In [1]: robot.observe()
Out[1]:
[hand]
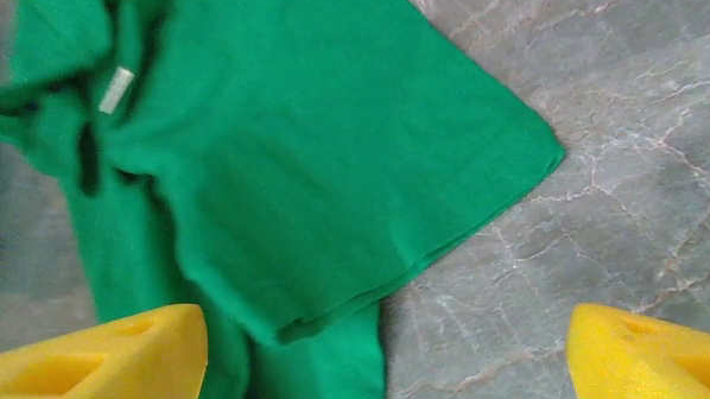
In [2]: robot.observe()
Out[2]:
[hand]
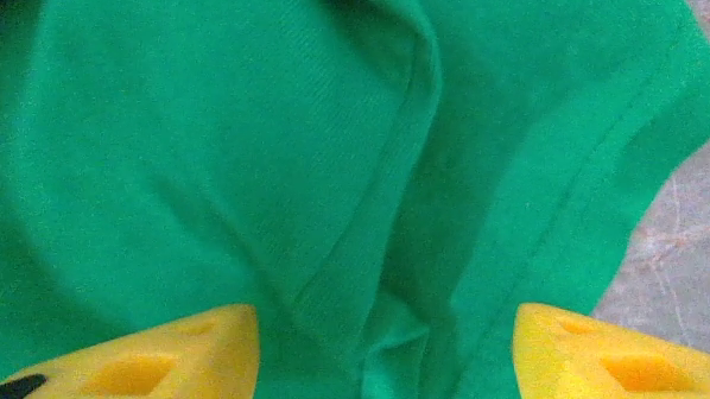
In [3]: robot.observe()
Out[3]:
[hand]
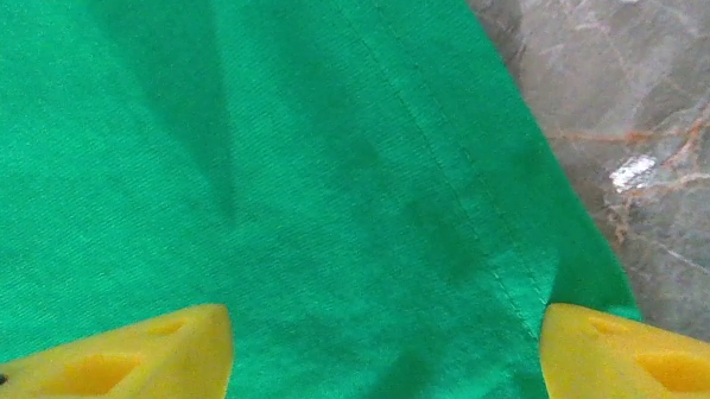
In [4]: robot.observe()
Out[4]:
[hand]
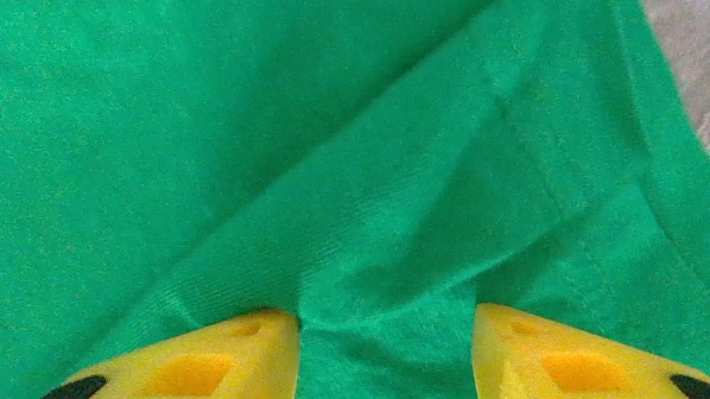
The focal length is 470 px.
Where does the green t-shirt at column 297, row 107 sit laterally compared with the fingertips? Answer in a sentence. The TCP must translate sideways to align with the green t-shirt at column 297, row 107, by 17 millimetres to the left.
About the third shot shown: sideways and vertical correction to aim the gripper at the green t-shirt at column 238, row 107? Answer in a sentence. The horizontal and vertical correction to target the green t-shirt at column 238, row 107 is 30 millimetres to the left and 39 millimetres up.
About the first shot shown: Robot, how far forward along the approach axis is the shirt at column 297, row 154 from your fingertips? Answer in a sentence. In the gripper's forward direction, the gap from the tips to the shirt at column 297, row 154 measures 139 millimetres.
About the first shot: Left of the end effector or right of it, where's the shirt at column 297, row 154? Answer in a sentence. To reach the shirt at column 297, row 154, the hand has to go left.
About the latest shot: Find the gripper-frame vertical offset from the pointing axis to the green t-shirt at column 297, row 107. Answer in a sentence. In the gripper frame, the vertical correction needed to align with the green t-shirt at column 297, row 107 is 41 millimetres up.
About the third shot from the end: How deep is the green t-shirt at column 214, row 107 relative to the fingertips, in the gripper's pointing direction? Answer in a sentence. The remaining forward travel before the fingers are even with the green t-shirt at column 214, row 107 is 21 millimetres.
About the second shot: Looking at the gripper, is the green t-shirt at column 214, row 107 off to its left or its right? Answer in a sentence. To bring the tool in line with the green t-shirt at column 214, row 107, nudge it left.
